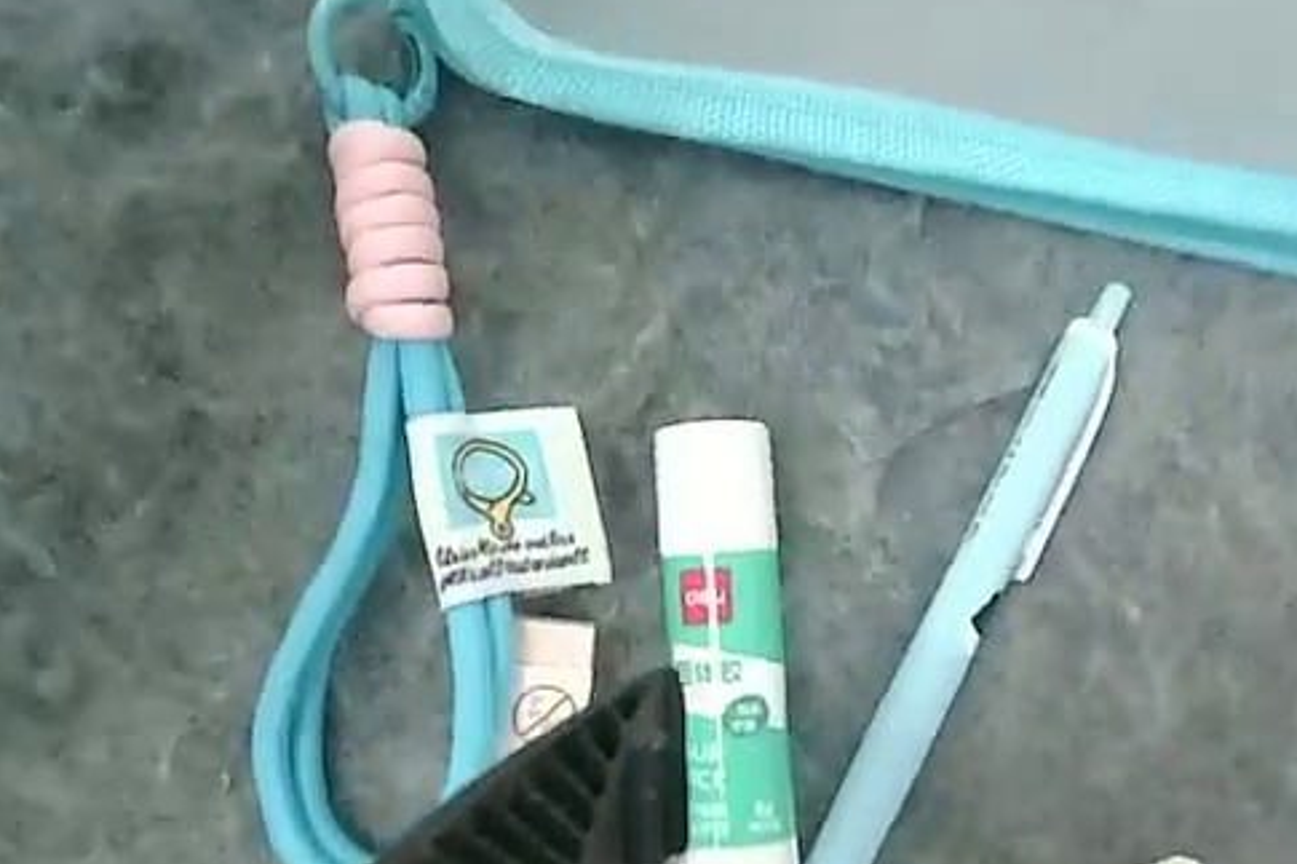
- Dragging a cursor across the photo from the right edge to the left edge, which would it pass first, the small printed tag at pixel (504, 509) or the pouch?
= the pouch
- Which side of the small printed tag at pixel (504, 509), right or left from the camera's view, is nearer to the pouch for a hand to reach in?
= right
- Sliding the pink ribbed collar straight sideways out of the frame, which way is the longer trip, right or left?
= right
